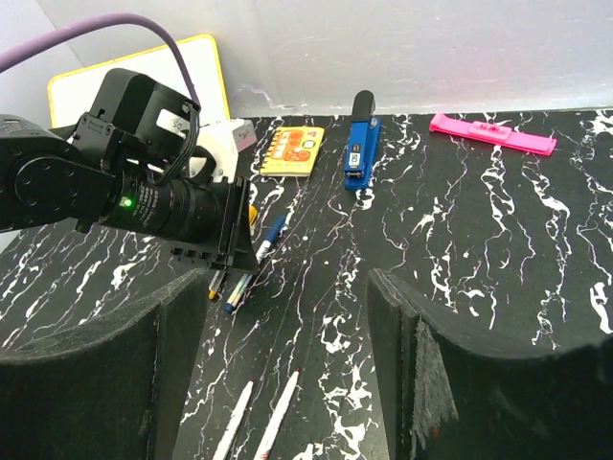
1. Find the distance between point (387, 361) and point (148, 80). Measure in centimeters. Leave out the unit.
26.3
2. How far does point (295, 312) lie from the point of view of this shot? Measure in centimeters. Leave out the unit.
41.4
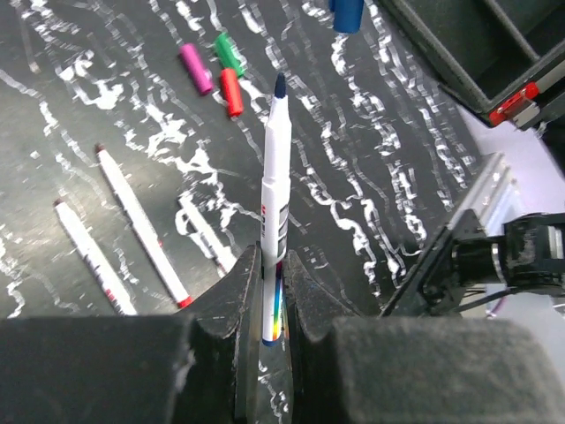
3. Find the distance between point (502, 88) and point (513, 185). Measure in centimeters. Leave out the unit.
63.1
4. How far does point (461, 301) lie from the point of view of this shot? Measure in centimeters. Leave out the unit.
47.1
